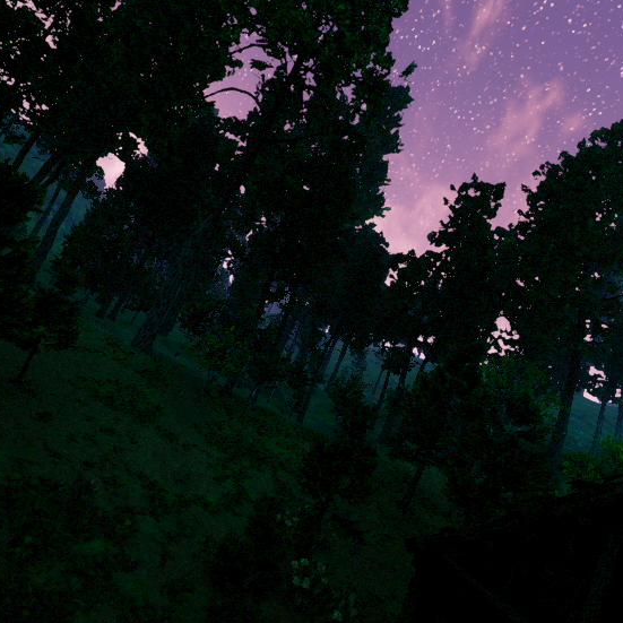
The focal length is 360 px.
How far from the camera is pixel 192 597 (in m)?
9.24

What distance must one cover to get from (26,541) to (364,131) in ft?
276

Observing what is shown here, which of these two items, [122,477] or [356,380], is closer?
[122,477]

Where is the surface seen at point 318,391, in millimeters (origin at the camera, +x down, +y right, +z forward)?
(13981, 1052, 62779)

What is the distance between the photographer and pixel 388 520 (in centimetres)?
1894

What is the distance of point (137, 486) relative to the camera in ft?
43.0

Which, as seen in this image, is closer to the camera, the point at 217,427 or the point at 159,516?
the point at 159,516

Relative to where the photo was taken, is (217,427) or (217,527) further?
(217,427)

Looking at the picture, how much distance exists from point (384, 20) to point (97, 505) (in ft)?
130

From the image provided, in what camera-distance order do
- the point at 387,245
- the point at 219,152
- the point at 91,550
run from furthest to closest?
the point at 387,245 → the point at 219,152 → the point at 91,550

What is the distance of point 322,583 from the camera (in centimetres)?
1135

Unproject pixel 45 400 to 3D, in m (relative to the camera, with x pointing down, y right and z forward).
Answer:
(4.23, -12.58, 16.44)

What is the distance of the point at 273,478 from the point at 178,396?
9167mm

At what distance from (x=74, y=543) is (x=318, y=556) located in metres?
8.91

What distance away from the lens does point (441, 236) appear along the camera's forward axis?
48.8 metres

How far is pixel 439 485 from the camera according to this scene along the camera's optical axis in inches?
1416

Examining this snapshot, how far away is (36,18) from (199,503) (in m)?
32.0

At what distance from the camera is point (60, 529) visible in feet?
30.4

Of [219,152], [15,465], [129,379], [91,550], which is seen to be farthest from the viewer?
[219,152]

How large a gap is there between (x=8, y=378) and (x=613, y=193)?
2720 inches

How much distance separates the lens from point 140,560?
31.7 ft

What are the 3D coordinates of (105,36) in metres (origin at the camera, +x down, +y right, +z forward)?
(-25.66, -19.29, 33.26)

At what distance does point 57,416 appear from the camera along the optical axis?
15445 millimetres
